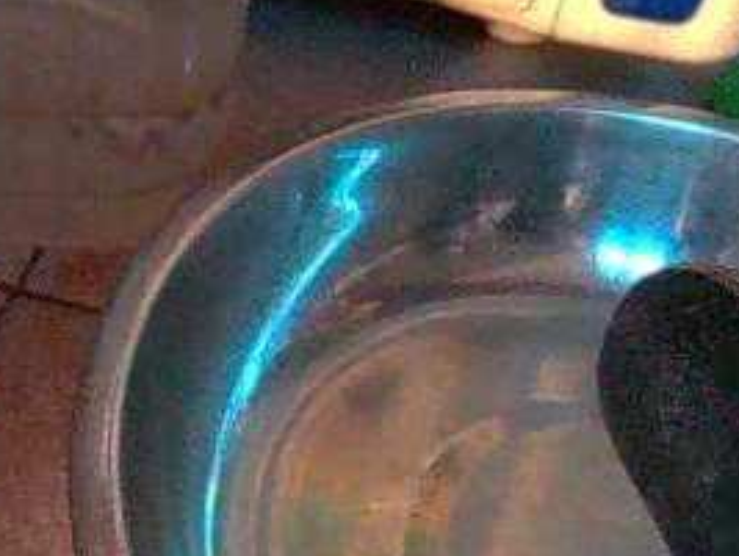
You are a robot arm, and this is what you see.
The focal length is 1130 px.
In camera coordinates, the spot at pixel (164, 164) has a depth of 20.8 centimeters.
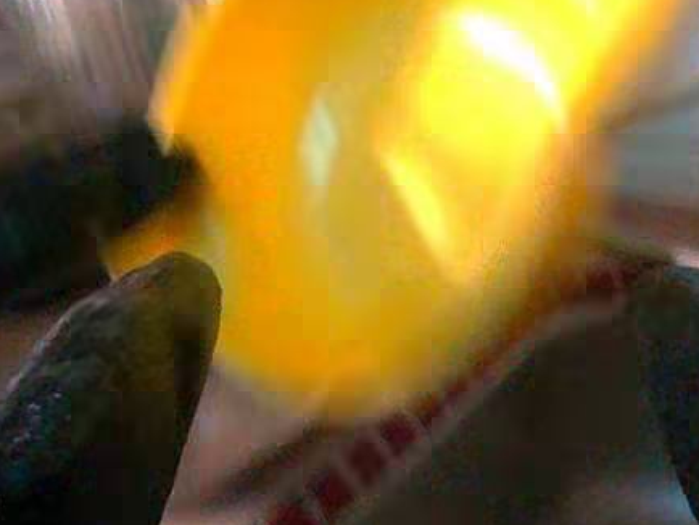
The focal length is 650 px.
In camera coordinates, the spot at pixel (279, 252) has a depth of 19.1 centimeters.
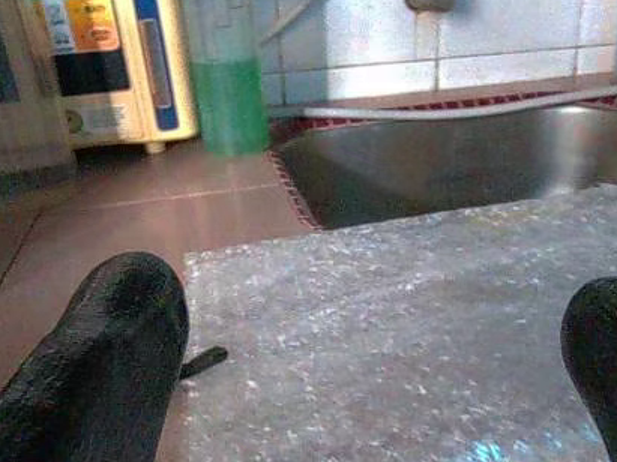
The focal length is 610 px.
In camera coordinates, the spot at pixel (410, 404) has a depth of 22.7 centimeters.
